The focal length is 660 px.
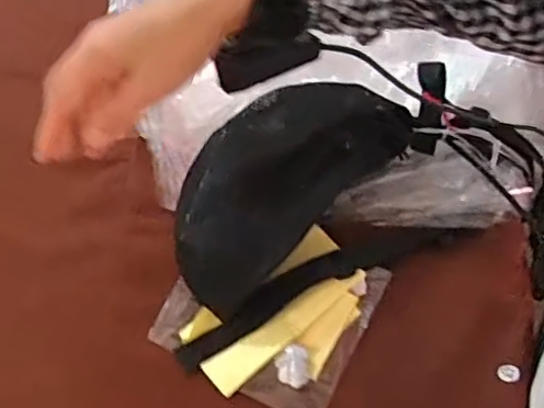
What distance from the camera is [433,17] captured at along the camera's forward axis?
1.259 ft

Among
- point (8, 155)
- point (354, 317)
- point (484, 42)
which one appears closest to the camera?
point (484, 42)

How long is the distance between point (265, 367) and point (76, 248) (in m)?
0.236

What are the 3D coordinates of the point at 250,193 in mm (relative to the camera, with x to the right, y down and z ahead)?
(-21, -10, 644)

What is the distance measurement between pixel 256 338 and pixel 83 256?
20.4cm

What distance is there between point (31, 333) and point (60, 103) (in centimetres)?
33.5

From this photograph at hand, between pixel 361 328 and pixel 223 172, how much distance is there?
197mm

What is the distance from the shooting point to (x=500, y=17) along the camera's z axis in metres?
0.379

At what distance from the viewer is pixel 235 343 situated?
0.602 m

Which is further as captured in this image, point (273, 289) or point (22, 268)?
point (22, 268)

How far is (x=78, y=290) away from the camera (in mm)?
665

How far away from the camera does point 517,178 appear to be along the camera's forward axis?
647mm

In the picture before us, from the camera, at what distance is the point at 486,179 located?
62.9 centimetres

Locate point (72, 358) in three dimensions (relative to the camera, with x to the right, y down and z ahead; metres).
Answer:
(-0.192, 0.148, 0.640)

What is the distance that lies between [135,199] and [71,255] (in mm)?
87

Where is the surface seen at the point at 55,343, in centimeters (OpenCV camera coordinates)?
(-21.1, 13.6, 64.7)

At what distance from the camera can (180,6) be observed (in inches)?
14.74

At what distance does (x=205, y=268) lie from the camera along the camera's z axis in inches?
24.40

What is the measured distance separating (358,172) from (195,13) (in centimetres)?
32.0

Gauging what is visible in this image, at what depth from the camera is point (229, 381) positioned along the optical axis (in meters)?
0.589

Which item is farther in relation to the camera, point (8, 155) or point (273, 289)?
point (8, 155)

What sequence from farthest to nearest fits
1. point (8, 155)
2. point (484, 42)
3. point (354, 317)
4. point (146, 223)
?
point (8, 155) > point (146, 223) > point (354, 317) > point (484, 42)
